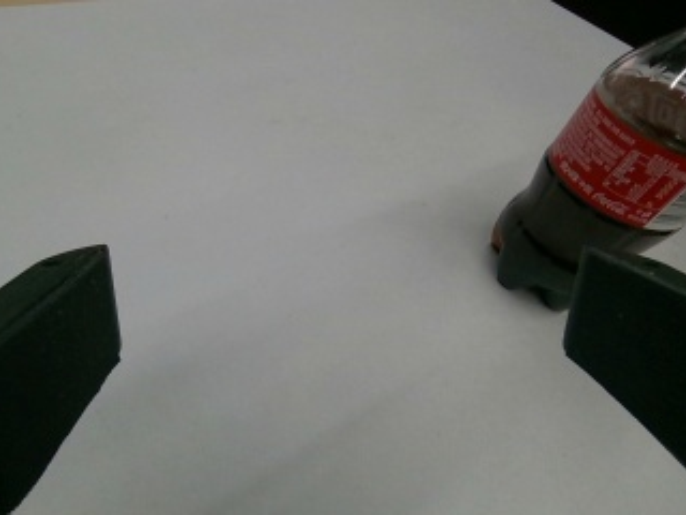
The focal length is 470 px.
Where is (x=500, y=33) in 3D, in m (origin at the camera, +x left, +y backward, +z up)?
(-0.144, -0.437, 0.206)

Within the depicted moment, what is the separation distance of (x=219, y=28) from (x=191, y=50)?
0.038 metres

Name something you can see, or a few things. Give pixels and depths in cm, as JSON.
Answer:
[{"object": "bottle", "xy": [631, 174], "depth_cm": 19.4}]

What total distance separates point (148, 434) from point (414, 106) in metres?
0.266

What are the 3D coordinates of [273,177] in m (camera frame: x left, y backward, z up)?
(0.039, -0.254, 0.044)

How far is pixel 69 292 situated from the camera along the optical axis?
72 millimetres

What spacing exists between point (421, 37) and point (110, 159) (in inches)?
11.10

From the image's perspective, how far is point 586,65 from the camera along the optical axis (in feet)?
1.414

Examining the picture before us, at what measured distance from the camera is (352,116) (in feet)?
0.999

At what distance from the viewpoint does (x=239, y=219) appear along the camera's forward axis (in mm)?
230

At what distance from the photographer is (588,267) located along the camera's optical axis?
91mm

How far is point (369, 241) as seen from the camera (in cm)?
24.1

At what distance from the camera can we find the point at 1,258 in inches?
7.38

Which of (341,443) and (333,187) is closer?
(341,443)

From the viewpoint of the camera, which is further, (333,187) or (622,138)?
(333,187)

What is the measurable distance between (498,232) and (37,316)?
0.225m

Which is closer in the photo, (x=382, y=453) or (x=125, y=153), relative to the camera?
(x=382, y=453)

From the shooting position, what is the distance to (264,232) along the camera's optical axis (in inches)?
9.00
